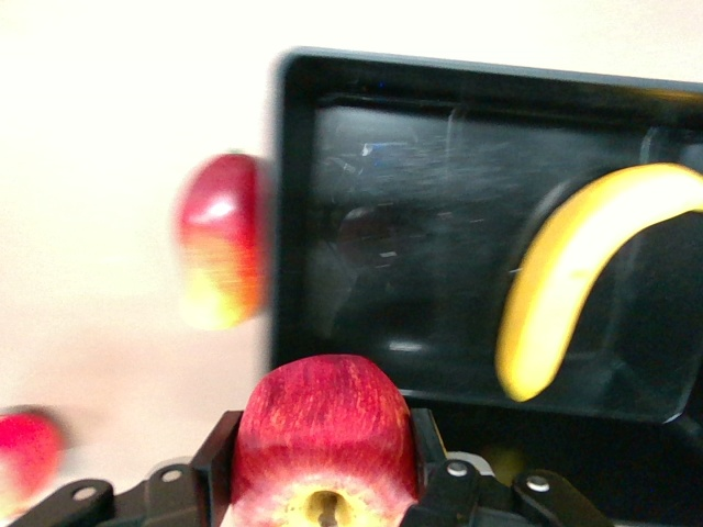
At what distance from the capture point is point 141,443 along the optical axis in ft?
1.228

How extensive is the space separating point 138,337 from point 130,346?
0.039 ft

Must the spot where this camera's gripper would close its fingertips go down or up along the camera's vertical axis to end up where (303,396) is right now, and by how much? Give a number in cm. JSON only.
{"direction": "up", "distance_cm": 1.9}

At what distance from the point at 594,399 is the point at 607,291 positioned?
91 mm

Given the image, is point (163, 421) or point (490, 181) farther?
point (163, 421)

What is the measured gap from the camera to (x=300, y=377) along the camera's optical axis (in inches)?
6.07

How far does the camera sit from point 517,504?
101mm

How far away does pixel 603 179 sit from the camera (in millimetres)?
273

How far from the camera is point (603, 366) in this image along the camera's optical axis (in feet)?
1.079

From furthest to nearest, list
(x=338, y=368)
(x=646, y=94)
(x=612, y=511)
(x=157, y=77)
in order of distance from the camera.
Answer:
(x=157, y=77) → (x=612, y=511) → (x=646, y=94) → (x=338, y=368)

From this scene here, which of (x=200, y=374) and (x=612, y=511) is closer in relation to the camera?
(x=612, y=511)

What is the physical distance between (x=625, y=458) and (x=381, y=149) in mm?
277

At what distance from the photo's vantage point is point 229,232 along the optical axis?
252mm

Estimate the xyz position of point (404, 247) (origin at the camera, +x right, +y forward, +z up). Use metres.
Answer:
(0.036, 0.307, 0.015)

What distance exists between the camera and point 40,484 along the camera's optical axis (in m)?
0.337

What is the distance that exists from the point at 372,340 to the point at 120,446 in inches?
9.83

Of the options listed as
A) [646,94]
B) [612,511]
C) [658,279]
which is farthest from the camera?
[658,279]

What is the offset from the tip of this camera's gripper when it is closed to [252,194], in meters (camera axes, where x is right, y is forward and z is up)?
(-0.051, 0.090, 0.106)

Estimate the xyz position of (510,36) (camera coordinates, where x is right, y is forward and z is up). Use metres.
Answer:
(0.097, 0.263, 0.144)

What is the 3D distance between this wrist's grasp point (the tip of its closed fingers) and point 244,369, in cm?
19.9

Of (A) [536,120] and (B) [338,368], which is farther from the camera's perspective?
(A) [536,120]

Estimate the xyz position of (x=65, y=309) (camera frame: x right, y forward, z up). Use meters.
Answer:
(-0.231, 0.336, -0.033)

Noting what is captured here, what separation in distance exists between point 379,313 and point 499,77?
18.3 centimetres

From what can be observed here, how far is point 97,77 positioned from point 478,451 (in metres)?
0.361

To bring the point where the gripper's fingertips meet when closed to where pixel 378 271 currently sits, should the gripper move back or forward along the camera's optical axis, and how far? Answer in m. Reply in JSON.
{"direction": "forward", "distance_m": 0.149}

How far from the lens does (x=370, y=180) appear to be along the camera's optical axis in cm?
29.4

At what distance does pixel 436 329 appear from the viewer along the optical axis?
326 mm
